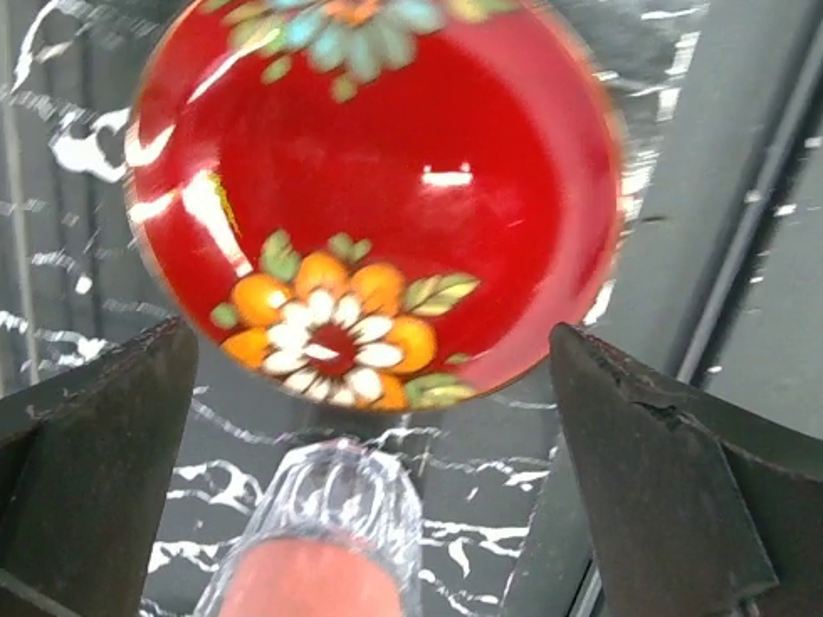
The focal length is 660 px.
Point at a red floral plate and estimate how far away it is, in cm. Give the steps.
Location: (373, 160)
Edge pixels: (160, 42), (594, 302)
Apparent span = √((594 - 160)² + (302 - 42)²) = 506 px
Real span ≈ 15.3 cm
Depth = focal length × real span / apparent span = 660 × 15.3 / 506 = 20.0 cm
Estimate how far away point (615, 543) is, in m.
0.111
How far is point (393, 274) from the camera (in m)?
0.228
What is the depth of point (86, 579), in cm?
9.3
